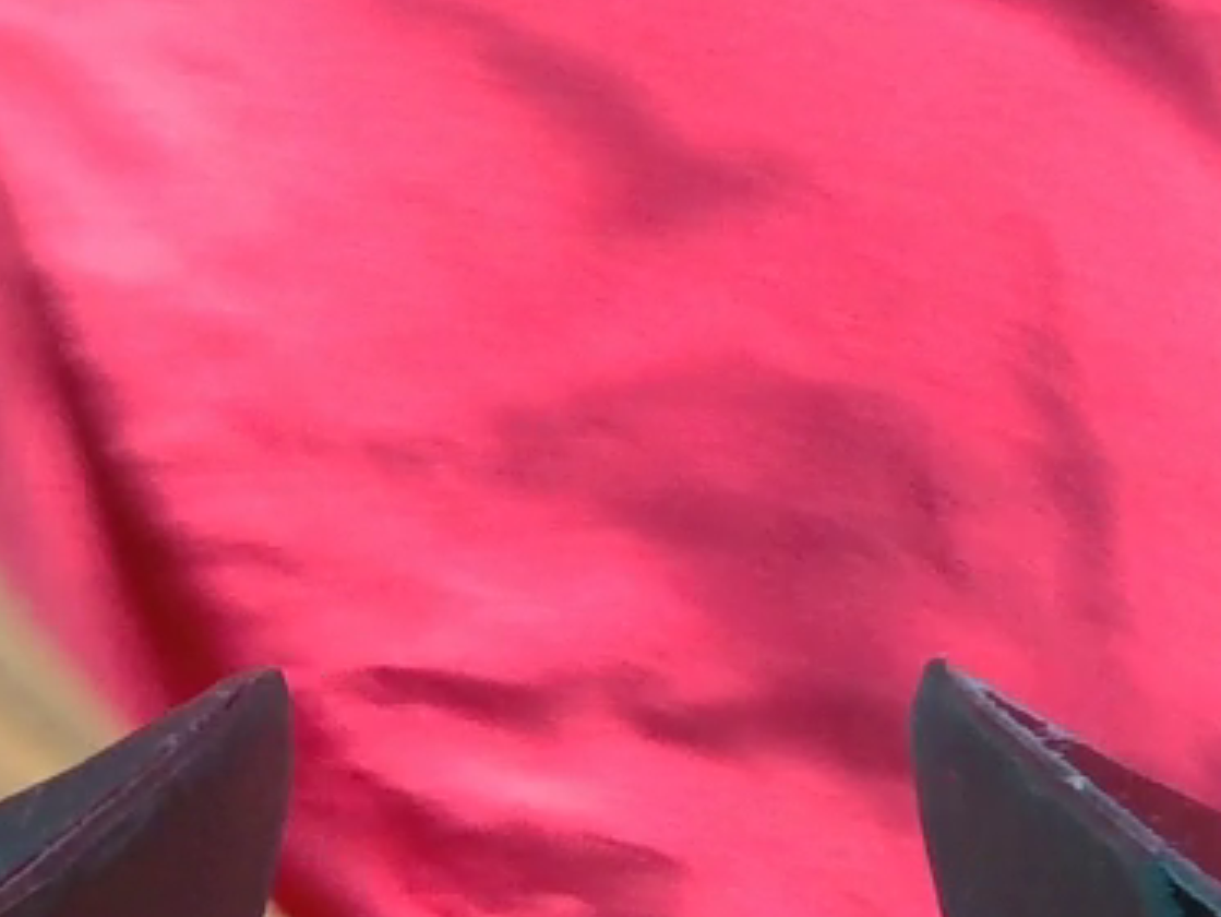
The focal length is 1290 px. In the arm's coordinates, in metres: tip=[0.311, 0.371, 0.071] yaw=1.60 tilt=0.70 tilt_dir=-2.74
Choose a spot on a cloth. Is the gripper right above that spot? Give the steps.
Cloth: pixel (594, 250)
Where the gripper would land: (704, 578)
Offset right in the picture ≈ -0.017 m
Offset up in the picture ≈ 0.050 m
Picture right, in the arm's axes = (cos(yaw), sin(yaw)) = (cos(1.60), sin(1.60)) = (-0.029, 1.000)
Picture up, in the arm's axes = (-sin(yaw), cos(yaw)) = (-1.000, -0.029)
Move = offset right × picture right + offset up × picture up = -0.017 × (-0.029, 1.000) + 0.050 × (-1.000, -0.029) = (-0.050, -0.018) m
Target = tip + move = (0.311, 0.371) + (-0.050, -0.018) = (0.261, 0.353) m
Distance to move = √((-0.050)² + (-0.018)²) = 0.053 m
Lined up (within 0.02 m)? 0.053 ≥ 0.02, so no
